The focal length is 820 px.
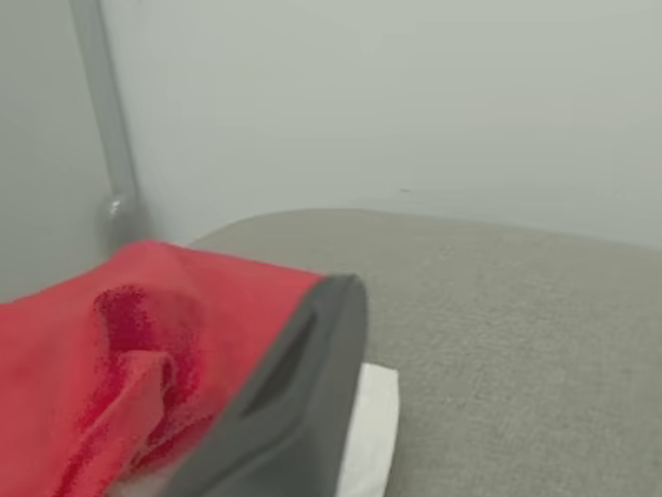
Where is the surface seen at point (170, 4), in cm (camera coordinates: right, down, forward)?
(-13.1, -20.8, 75.5)

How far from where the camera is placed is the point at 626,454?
0.973ft

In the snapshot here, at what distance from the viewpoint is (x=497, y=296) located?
416mm

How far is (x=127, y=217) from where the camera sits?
33.81 inches

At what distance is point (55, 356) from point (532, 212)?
481mm

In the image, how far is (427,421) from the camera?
1.091 feet

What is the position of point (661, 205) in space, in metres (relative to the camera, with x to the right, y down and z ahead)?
(0.256, -0.034, 0.613)

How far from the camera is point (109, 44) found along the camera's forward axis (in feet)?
2.63

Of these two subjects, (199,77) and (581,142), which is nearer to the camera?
(581,142)

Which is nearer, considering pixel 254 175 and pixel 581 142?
pixel 581 142

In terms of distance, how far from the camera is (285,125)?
754mm

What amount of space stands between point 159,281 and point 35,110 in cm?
53.1

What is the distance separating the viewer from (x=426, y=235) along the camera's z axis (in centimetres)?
50.0

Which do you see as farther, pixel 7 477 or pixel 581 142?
pixel 581 142

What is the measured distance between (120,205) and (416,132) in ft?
1.01

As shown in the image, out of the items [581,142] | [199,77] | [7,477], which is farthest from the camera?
[199,77]

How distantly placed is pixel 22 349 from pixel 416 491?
13.3 cm

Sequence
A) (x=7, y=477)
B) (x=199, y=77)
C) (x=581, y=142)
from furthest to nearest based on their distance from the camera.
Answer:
1. (x=199, y=77)
2. (x=581, y=142)
3. (x=7, y=477)

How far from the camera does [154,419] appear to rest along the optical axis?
0.778 feet

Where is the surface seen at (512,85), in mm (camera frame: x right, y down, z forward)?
(139, -129, 632)

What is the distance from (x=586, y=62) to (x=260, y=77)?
28.6cm

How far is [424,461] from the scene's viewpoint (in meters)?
0.31

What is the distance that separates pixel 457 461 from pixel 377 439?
0.03 meters
